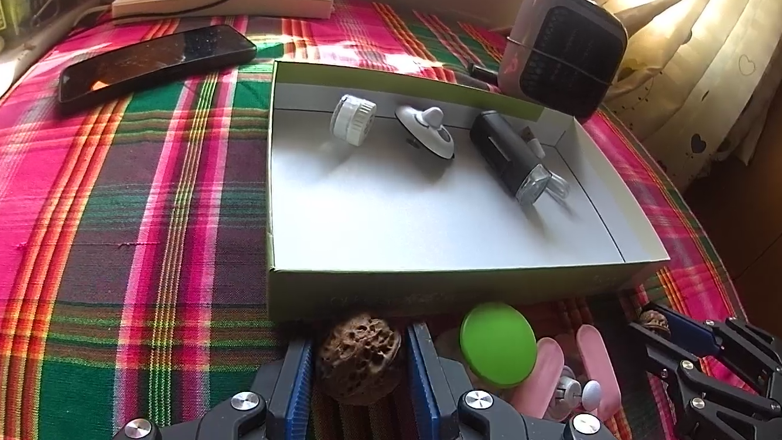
Question: Which side of the power strip would I tap, left or right as seen in the image, to move it farther from the phone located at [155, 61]?
[A] left [B] right
Answer: A

Question: Starting at the power strip in the picture, which direction, left or right, leads horizontally to the phone?
[A] right [B] left
Answer: B

Question: With a dark bar growing down from the image's top, would the walnut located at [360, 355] stay uncovered longer than the phone?
[A] no [B] yes
Answer: B

